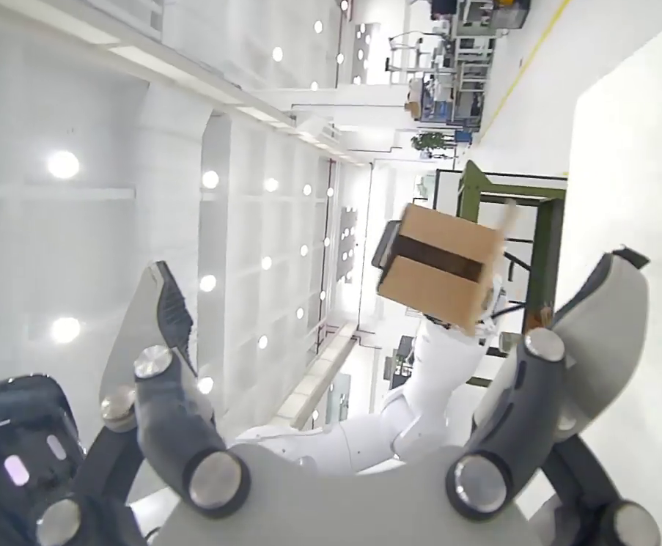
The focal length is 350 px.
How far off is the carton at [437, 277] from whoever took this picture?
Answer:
0.9 ft
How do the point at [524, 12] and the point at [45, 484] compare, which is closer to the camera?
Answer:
the point at [45, 484]
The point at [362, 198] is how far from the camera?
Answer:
22.2 ft
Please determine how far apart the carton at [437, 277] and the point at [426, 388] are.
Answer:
1.2 ft
